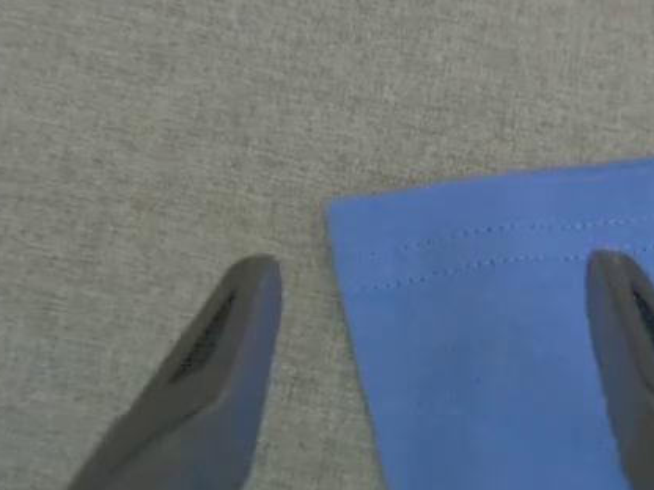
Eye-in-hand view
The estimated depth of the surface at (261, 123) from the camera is 18 cm.
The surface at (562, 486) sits 16 cm from the camera.
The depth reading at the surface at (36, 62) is 18 cm.
